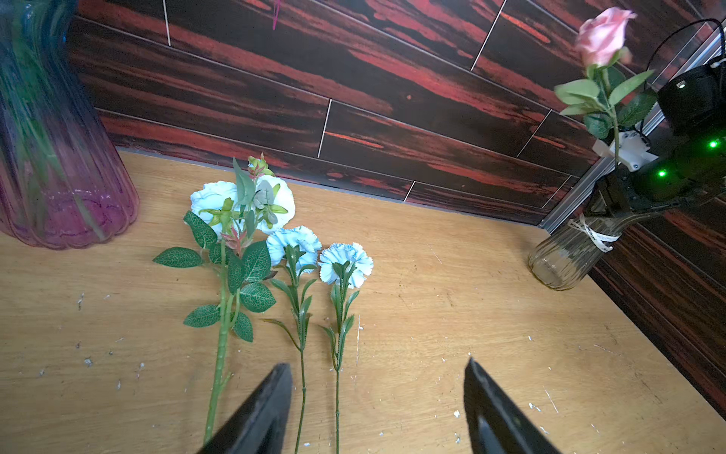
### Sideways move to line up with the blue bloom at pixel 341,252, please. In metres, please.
My estimate is 0.039 metres left.

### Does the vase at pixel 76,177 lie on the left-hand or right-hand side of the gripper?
Left!

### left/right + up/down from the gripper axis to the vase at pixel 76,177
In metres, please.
Shift 0.280 metres left and 0.021 metres up.

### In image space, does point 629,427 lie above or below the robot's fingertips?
In the photo, point 629,427 is below the robot's fingertips.

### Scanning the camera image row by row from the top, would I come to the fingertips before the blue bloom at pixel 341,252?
No.

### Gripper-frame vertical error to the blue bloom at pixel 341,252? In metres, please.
The gripper should go 0.088 metres down.

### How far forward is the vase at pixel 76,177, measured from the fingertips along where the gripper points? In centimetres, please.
Approximately 17.4 centimetres.

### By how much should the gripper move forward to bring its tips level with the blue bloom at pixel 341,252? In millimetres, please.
223 millimetres more.

